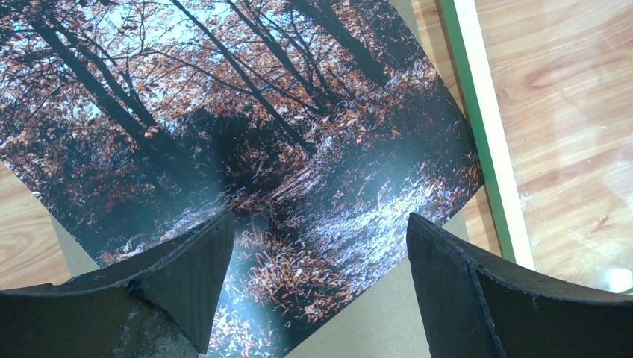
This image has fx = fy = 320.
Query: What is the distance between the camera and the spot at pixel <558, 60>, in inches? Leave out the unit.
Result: 11.5
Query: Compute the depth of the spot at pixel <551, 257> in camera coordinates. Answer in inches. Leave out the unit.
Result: 12.3
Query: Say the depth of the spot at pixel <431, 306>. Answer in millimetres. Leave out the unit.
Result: 117
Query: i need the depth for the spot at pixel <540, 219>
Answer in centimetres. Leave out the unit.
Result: 30.6
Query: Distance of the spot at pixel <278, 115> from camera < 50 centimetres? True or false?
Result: true
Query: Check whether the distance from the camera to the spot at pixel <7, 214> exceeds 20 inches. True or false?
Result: false
